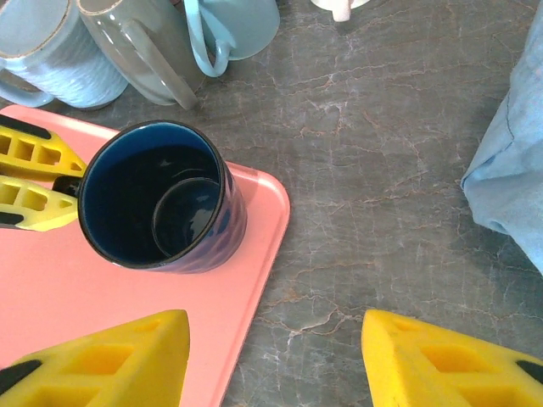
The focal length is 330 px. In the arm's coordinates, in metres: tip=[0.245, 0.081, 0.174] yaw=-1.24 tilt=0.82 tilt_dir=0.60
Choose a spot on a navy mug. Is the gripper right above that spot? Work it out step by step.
Navy mug: pixel (161, 205)
Spot straight below the gripper: (334, 317)
Offset right in the image ≈ -0.123 m
Offset up in the image ≈ 0.081 m
Image right, in the arm's axes = (cos(yaw), sin(yaw)) = (cos(-1.24), sin(-1.24)) = (0.325, -0.946)
Image up, in the arm's axes = (-sin(yaw), cos(yaw)) = (0.946, 0.325)
Move = offset right × image right + offset up × image up = -0.123 × (0.325, -0.946) + 0.081 × (0.946, 0.325) = (0.037, 0.143) m
New position = tip + move = (0.245, 0.081) + (0.037, 0.143) = (0.282, 0.224) m
Distance to move = √(0.037² + 0.143²) = 0.148 m
Lined up (within 0.02 m)? 0.148 ≥ 0.02, so no
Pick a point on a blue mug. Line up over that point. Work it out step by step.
Blue mug: pixel (240, 27)
Spot straight below the gripper: (334, 317)
Offset right in the image ≈ -0.066 m
Offset up in the image ≈ 0.246 m
Image right, in the arm's axes = (cos(yaw), sin(yaw)) = (cos(-1.24), sin(-1.24)) = (0.325, -0.946)
Image up, in the arm's axes = (-sin(yaw), cos(yaw)) = (0.946, 0.325)
Move = offset right × image right + offset up × image up = -0.066 × (0.325, -0.946) + 0.246 × (0.946, 0.325) = (0.211, 0.142) m
New position = tip + move = (0.245, 0.081) + (0.211, 0.142) = (0.456, 0.223) m
Distance to move = √(0.211² + 0.142²) = 0.254 m
Lined up before the move (within 0.02 m)? 0.254 ≥ 0.02, so no
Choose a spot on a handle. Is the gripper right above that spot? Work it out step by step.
Handle: pixel (134, 33)
Spot straight below the gripper: (334, 317)
Offset right in the image ≈ -0.134 m
Offset up in the image ≈ 0.210 m
Image right, in the arm's axes = (cos(yaw), sin(yaw)) = (cos(-1.24), sin(-1.24)) = (0.325, -0.946)
Image up, in the arm's axes = (-sin(yaw), cos(yaw)) = (0.946, 0.325)
Move = offset right × image right + offset up × image up = -0.134 × (0.325, -0.946) + 0.210 × (0.946, 0.325) = (0.155, 0.195) m
New position = tip + move = (0.245, 0.081) + (0.155, 0.195) = (0.400, 0.276) m
Distance to move = √(0.155² + 0.195²) = 0.249 m
Lined up (within 0.02 m)? 0.249 ≥ 0.02, so no
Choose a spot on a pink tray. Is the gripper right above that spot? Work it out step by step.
Pink tray: pixel (63, 294)
Spot straight below the gripper: (334, 317)
Offset right in the image ≈ -0.245 m
Offset up in the image ≈ 0.017 m
Image right, in the arm's axes = (cos(yaw), sin(yaw)) = (cos(-1.24), sin(-1.24)) = (0.325, -0.946)
Image up, in the arm's axes = (-sin(yaw), cos(yaw)) = (0.946, 0.325)
Move = offset right × image right + offset up × image up = -0.245 × (0.325, -0.946) + 0.017 × (0.946, 0.325) = (-0.064, 0.237) m
New position = tip + move = (0.245, 0.081) + (-0.064, 0.237) = (0.181, 0.318) m
Distance to move = √((-0.064)² + 0.237²) = 0.245 m
Lined up (within 0.02 m)? 0.245 ≥ 0.02, so no
